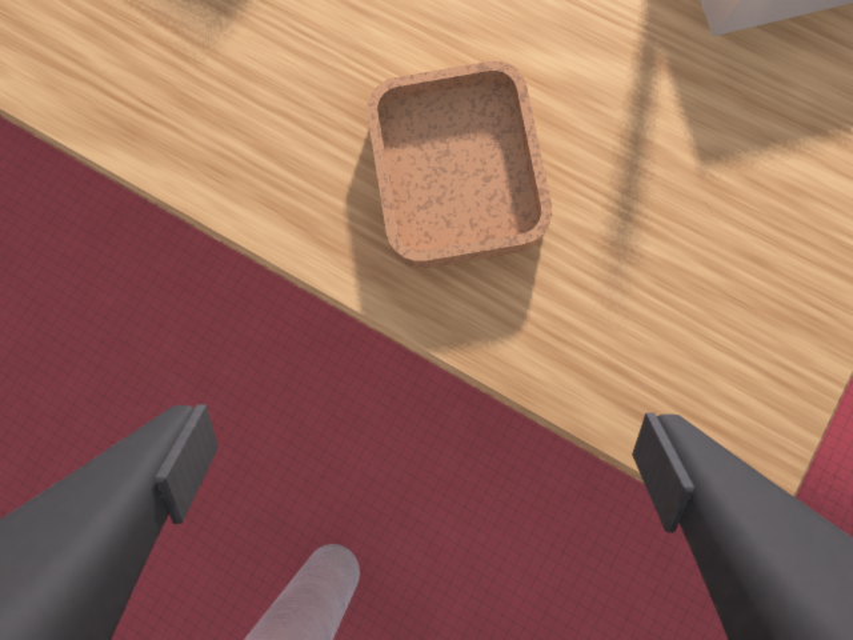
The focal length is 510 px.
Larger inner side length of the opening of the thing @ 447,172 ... 66 millimetres
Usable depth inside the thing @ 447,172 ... 8 millimetres
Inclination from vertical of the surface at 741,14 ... 0 degrees
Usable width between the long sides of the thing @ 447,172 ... 55 millimetres
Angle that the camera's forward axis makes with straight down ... 8 degrees
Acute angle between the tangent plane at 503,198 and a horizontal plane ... 0 degrees
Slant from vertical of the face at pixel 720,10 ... 0 degrees
